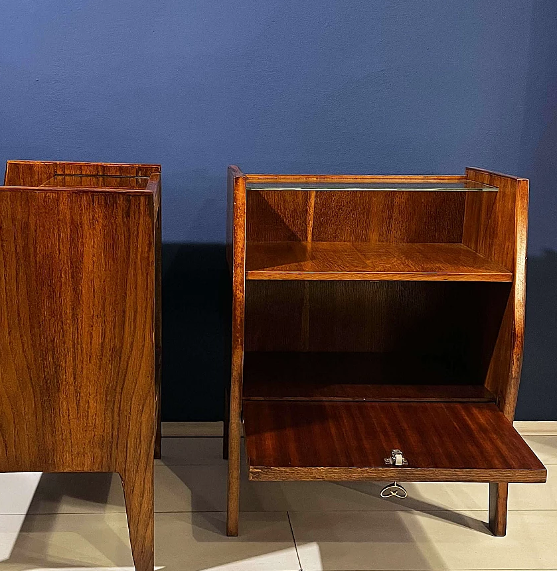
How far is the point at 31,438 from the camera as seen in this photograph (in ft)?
4.60

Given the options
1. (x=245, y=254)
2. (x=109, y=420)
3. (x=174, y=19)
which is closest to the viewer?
(x=109, y=420)

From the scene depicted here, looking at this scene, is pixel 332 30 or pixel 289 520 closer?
pixel 289 520

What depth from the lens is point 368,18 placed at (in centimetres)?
208

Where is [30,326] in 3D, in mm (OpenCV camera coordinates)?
(-420, 69, 1354)

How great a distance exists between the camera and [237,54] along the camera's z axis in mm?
2061

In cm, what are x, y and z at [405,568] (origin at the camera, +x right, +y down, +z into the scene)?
(25, 55, 158)

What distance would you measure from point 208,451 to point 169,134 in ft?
2.72

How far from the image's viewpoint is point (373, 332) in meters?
2.02

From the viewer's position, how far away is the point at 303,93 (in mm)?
2093

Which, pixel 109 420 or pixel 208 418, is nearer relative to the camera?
pixel 109 420

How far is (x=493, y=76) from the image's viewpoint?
2126 millimetres

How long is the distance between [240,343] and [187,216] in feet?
2.13

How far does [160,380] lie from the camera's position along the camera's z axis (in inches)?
82.9

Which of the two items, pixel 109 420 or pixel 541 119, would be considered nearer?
pixel 109 420

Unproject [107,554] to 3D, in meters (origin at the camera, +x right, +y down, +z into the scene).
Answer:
(-0.34, 0.54, 1.58)

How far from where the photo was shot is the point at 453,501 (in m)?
1.90

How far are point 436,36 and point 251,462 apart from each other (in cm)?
122

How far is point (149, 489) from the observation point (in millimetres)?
1447

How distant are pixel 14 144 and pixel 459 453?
4.34 ft

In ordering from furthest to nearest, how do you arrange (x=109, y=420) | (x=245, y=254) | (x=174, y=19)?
1. (x=174, y=19)
2. (x=245, y=254)
3. (x=109, y=420)

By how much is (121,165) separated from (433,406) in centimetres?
89

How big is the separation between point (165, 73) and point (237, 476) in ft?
3.36
